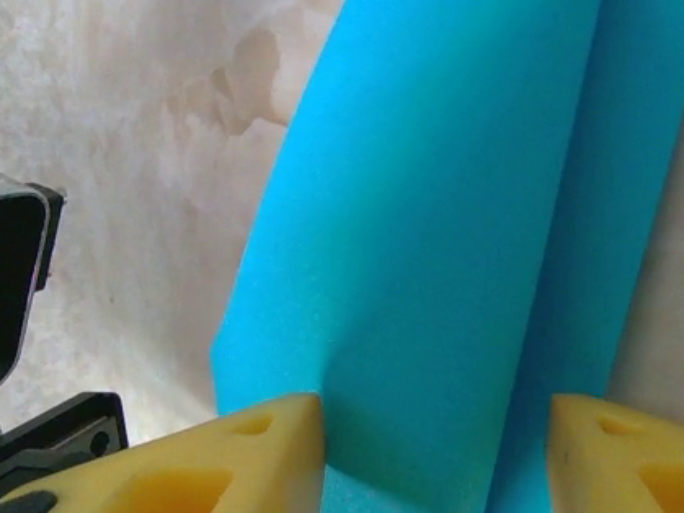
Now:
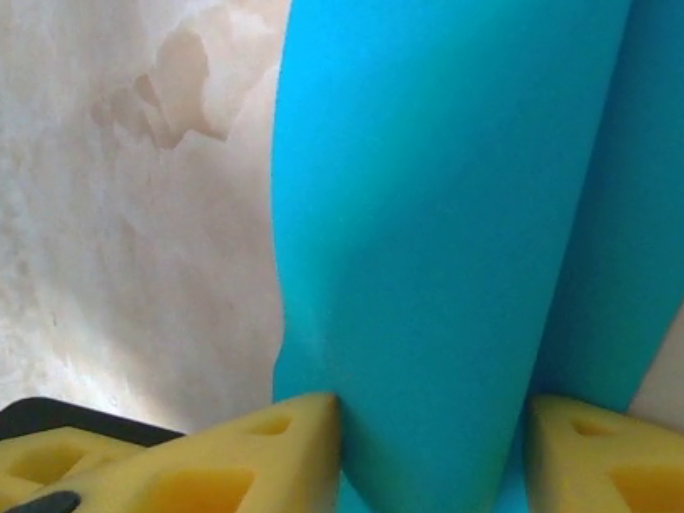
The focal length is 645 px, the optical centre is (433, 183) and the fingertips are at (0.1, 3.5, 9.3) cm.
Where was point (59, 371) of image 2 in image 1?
[111, 348]
